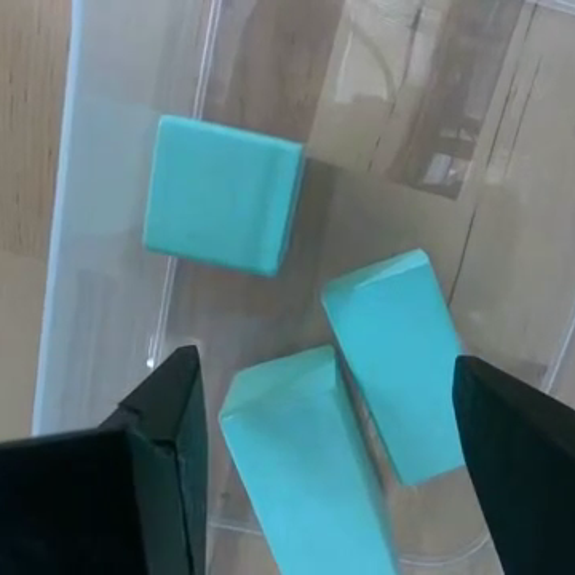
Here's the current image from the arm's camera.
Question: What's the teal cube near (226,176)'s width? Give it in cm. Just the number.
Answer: 3.1

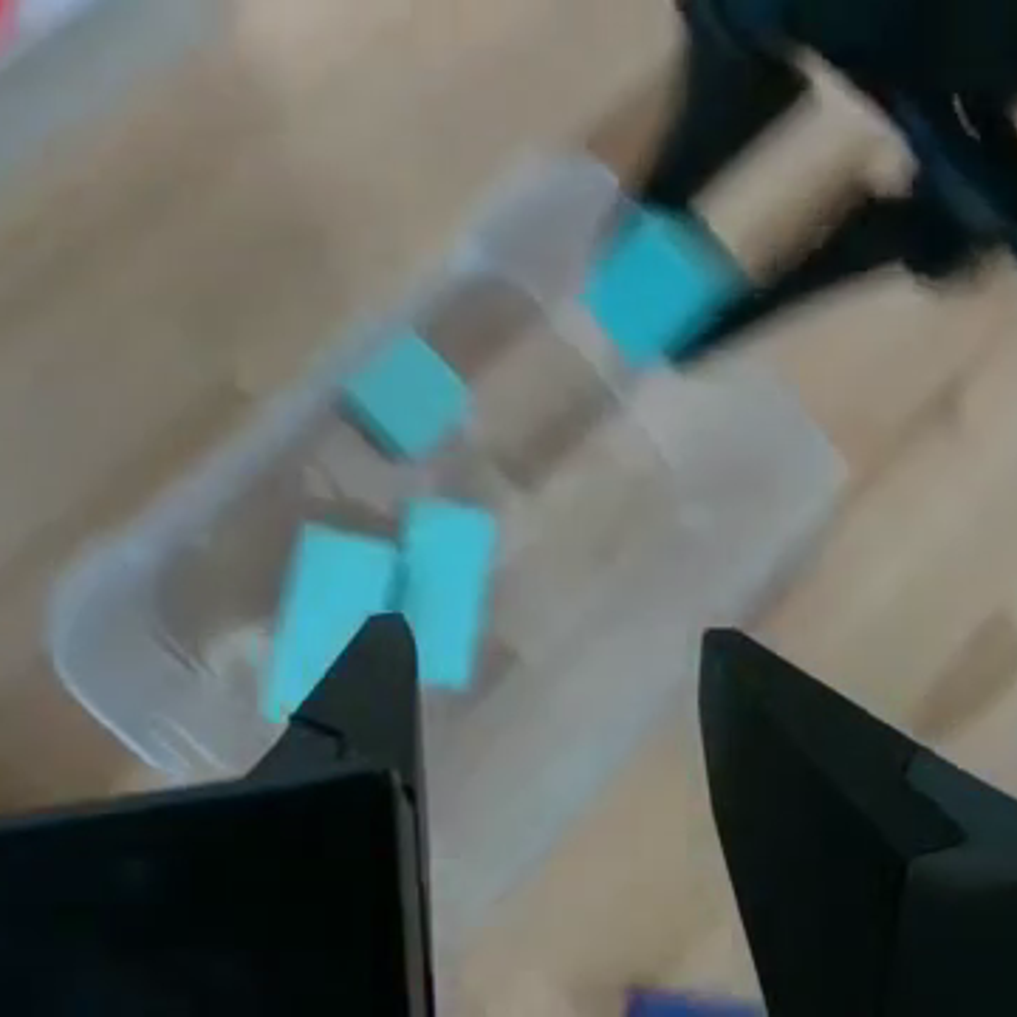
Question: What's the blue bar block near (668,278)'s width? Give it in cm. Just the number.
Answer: 3.5

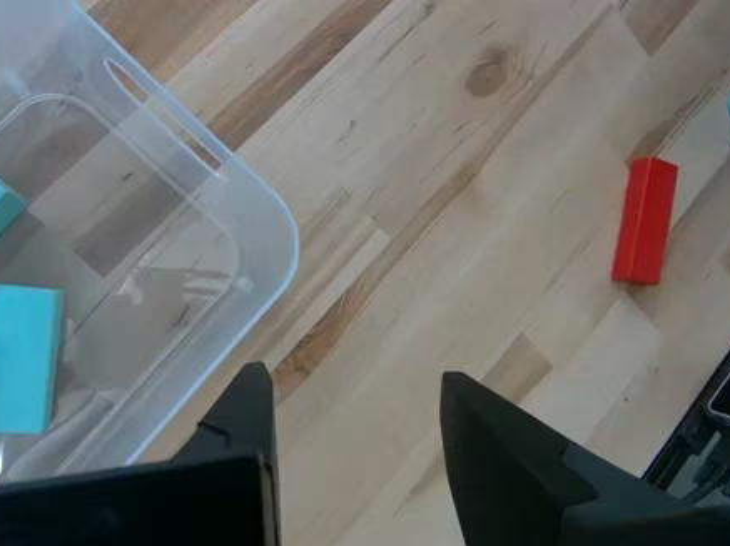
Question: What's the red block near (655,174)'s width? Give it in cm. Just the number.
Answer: 2.7

